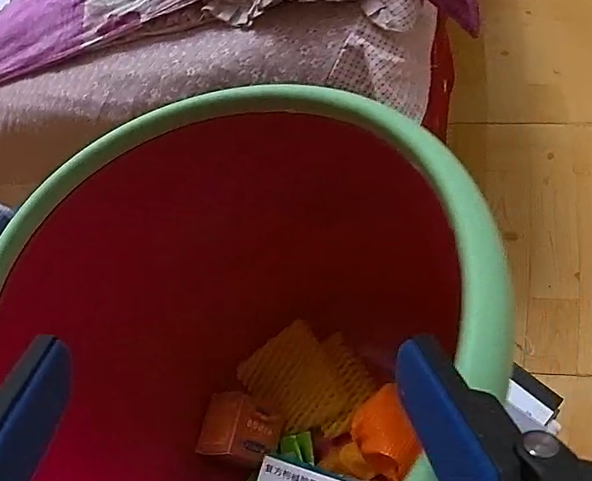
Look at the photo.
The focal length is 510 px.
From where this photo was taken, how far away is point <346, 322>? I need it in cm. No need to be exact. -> Looks like 38 centimeters.
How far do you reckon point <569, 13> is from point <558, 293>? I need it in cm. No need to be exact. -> approx 77 centimeters
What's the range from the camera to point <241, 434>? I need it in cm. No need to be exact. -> The depth is 35 centimeters.
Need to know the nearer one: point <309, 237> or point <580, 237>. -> Point <309, 237> is nearer the lens.
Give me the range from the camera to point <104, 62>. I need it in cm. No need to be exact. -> 63 centimeters, roughly.
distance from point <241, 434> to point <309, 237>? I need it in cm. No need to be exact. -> Around 16 centimeters, point to point.
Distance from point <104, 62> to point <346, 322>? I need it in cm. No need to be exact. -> 49 centimeters or so.
